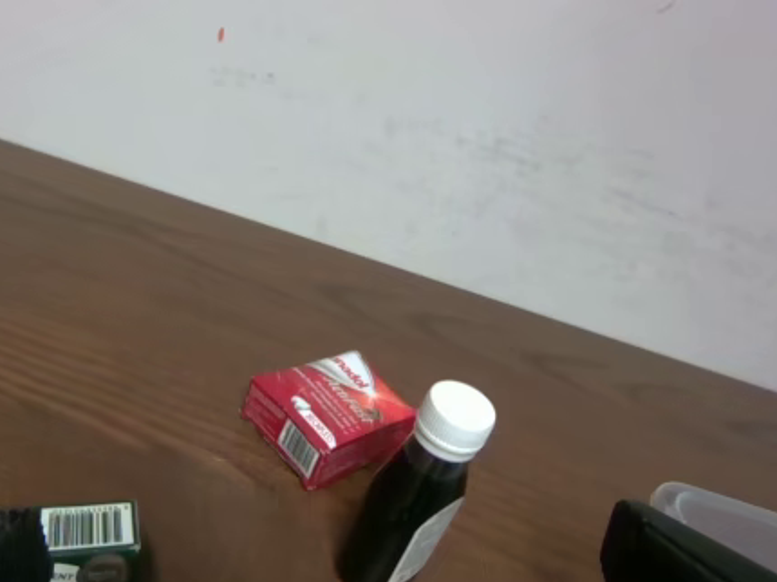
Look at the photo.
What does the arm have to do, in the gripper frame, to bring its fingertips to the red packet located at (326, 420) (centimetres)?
0.8 centimetres to the right, 12.0 centimetres down and 20.3 centimetres forward

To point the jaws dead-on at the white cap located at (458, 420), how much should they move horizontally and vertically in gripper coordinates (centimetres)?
6.1 centimetres to the right and 6.8 centimetres down

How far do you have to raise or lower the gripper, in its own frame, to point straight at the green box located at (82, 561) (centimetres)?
9.0 centimetres down

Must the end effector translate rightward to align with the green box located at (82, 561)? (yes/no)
No

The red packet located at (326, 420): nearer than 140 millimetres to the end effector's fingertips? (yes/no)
No

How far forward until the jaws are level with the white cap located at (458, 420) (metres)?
Approximately 0.129 metres

